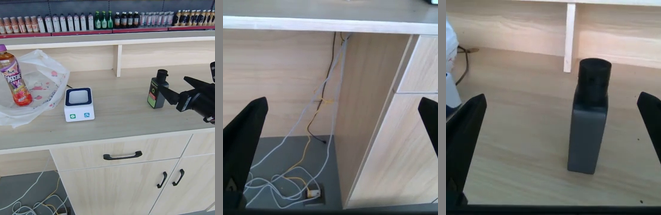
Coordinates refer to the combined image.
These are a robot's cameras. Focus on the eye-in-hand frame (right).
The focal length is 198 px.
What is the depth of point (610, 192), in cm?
23.2
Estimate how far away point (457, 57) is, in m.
0.586
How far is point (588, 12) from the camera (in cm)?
47.8
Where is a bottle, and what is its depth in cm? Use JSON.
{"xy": [587, 137], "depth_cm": 20.7}
